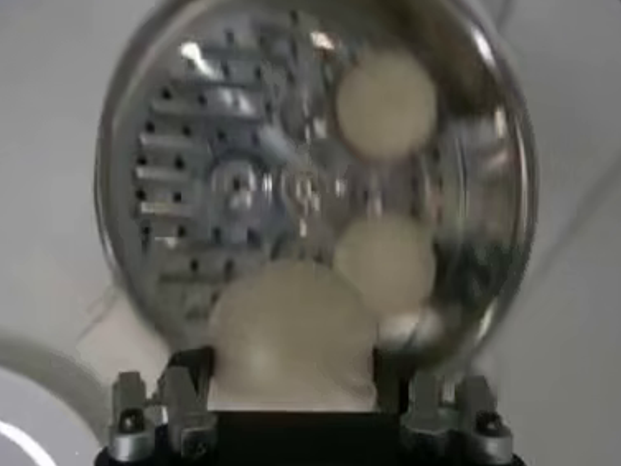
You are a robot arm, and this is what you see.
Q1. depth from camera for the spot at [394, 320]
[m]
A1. 0.379

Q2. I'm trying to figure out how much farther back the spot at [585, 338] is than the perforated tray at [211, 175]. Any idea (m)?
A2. 0.255

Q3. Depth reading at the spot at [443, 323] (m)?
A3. 0.379

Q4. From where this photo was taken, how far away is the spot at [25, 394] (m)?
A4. 0.440

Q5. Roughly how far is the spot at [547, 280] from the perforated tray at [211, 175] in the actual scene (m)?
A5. 0.458

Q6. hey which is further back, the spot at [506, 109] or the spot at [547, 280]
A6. spot at [547, 280]

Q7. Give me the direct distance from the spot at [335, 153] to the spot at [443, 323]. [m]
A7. 0.143

